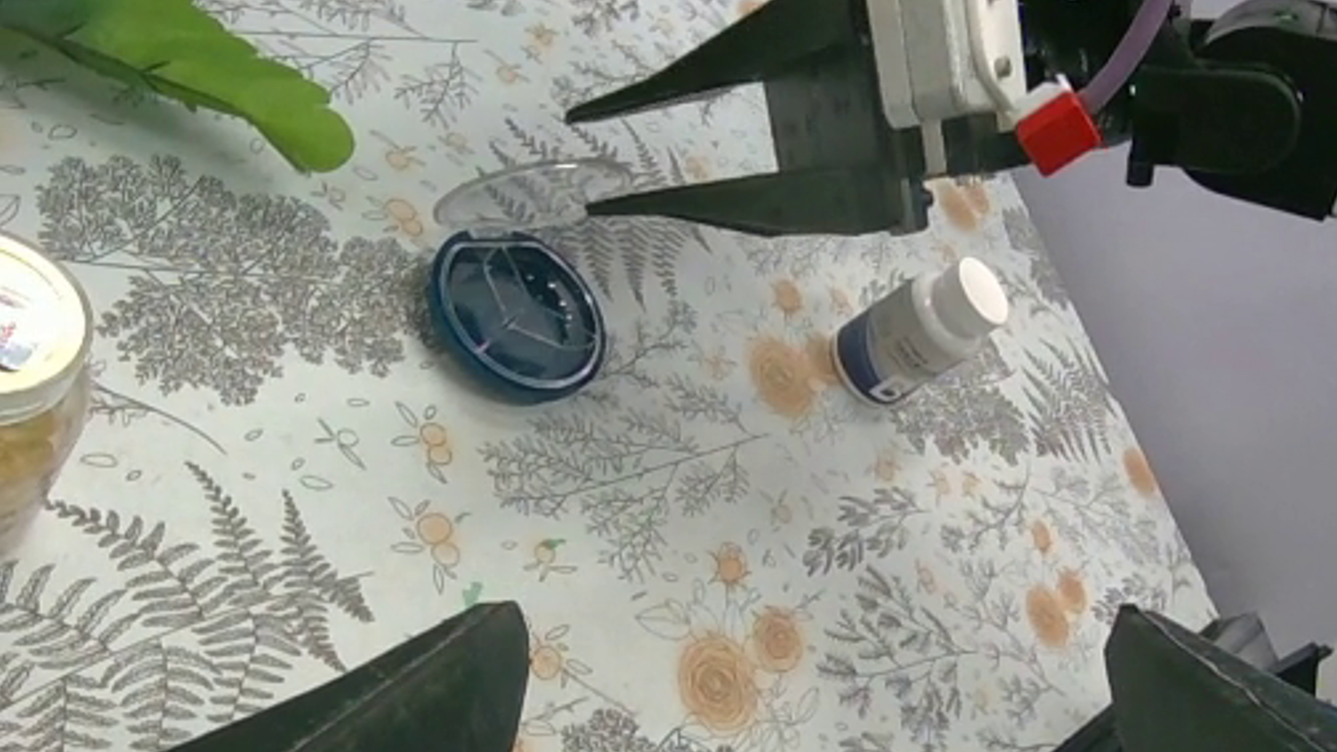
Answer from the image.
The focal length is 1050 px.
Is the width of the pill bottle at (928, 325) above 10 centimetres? No.
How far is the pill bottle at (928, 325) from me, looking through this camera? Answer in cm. It's about 52.1 centimetres away.
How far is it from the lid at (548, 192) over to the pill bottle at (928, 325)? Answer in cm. I'd say 19.1 centimetres.
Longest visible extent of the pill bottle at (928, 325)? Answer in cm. Looks like 9.5 centimetres.
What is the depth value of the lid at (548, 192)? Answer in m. Depth: 0.461 metres.
